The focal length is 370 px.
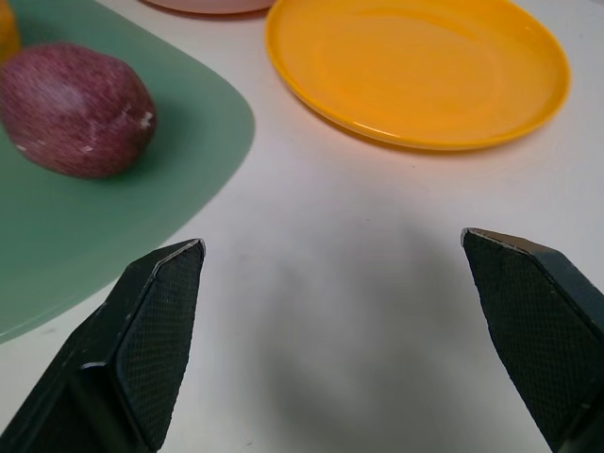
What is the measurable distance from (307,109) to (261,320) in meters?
0.140

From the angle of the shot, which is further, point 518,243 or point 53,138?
point 53,138

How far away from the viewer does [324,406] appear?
0.453 ft

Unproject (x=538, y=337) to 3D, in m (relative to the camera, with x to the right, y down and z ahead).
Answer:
(0.046, 0.021, 0.071)

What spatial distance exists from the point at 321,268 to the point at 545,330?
0.353 feet

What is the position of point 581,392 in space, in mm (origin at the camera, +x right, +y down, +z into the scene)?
(47, 27, 61)

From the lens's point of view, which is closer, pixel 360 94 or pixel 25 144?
pixel 25 144

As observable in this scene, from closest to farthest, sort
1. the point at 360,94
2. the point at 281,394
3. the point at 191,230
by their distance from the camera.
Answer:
the point at 281,394, the point at 191,230, the point at 360,94

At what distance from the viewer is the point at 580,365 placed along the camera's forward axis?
61mm

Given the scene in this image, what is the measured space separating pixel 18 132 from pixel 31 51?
0.109 feet

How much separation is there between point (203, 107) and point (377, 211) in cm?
12.1

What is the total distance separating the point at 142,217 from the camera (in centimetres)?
17.2

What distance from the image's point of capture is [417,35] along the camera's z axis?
0.284 meters

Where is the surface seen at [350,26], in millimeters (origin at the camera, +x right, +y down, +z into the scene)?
(41, -152, 283)

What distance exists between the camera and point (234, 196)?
7.49 inches

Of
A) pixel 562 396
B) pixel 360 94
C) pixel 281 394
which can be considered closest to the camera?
pixel 562 396

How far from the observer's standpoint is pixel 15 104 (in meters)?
0.146

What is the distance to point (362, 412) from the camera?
0.450 ft

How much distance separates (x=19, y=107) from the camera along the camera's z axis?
14.6 centimetres

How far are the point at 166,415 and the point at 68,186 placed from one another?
0.480 feet

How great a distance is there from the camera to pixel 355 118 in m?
0.228

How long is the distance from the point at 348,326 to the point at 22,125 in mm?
156

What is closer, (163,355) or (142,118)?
(163,355)
